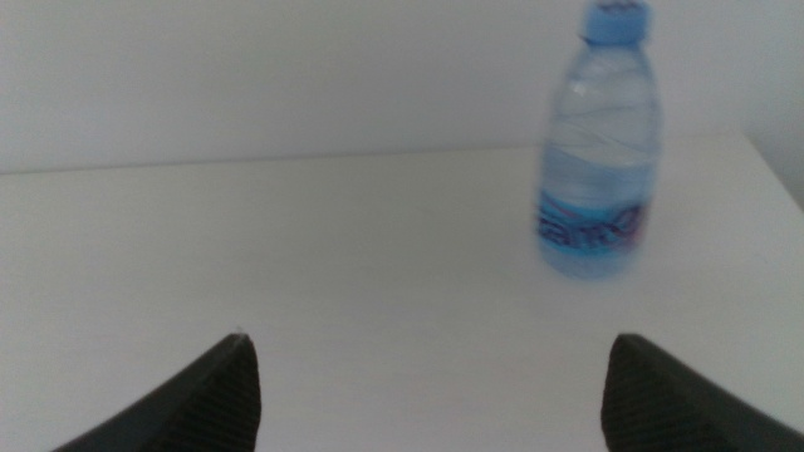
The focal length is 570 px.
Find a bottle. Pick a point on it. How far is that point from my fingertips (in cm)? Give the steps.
Where the fingertips would meet: pixel (428, 381), depth ≈ 11.9 cm
Bottle: pixel (601, 151), depth ≈ 31.0 cm
Forward = object depth - fingertip depth = 31.0 - 11.9 = 19.1 cm
Right of the fingertips ≈ 10.5 cm
Down from the fingertips ≈ -7.4 cm
Straight-line distance = sqrt(forward^2 + right^2 + down^2) = sqrt(19.1^2 + 10.5^2 + (-7.4)^2) = 23.0 cm
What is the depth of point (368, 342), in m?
0.340
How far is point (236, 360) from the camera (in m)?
0.105
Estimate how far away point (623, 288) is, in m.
0.353
